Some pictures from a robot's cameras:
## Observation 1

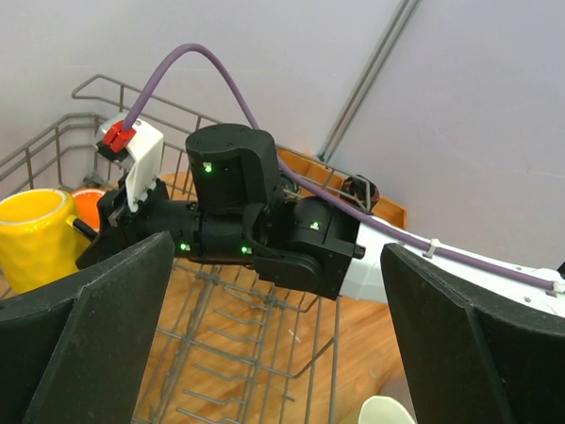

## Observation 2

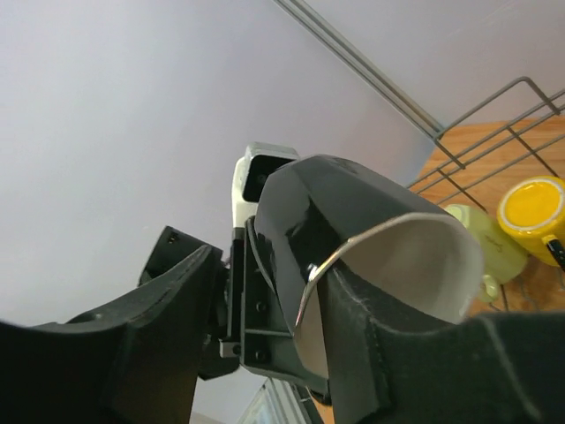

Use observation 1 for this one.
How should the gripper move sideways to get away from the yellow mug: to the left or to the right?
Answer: right
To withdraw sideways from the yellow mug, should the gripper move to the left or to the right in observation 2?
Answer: left
